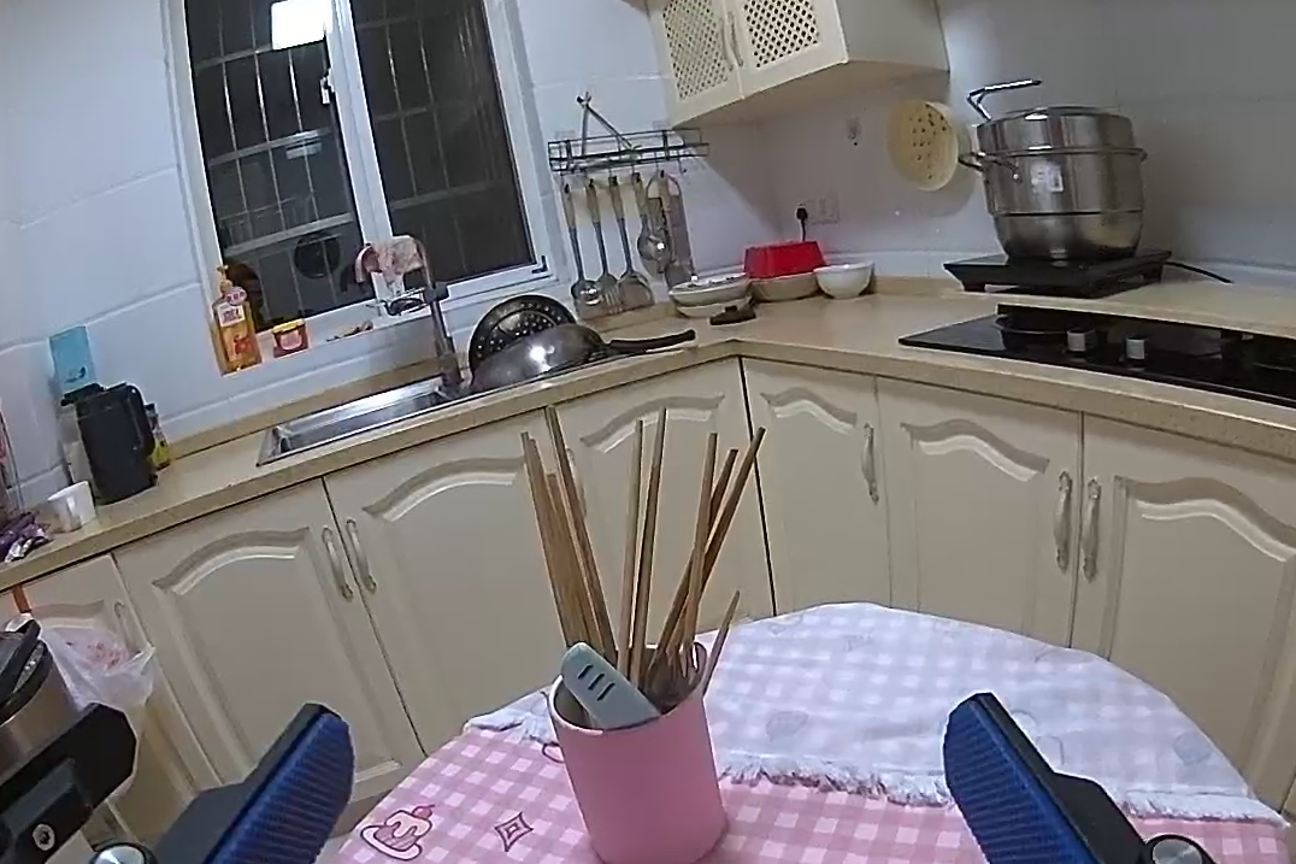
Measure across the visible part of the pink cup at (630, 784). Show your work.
True span ≈ 7.7 cm
Opposite edges: (574, 795), (715, 768)
Span in the image = √((715 − 574)² + (795 − 768)²) = 144 px
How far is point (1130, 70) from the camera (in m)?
1.001
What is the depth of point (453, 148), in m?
1.767
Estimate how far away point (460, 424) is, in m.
1.300
